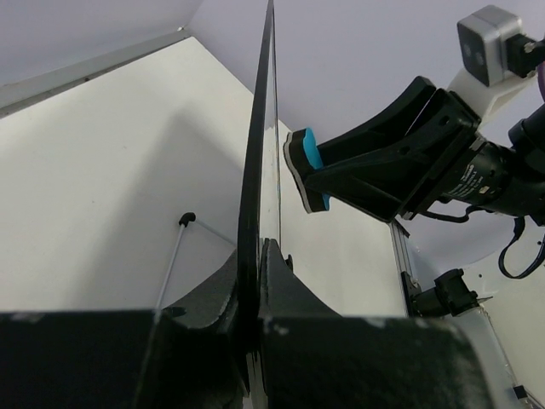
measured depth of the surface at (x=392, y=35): 27.9 inches.
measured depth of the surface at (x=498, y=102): 9.1 inches.
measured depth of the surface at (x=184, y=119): 20.8 inches.
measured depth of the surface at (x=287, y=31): 29.3 inches.
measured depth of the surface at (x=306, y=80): 31.2 inches.
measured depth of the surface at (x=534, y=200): 11.1 inches.
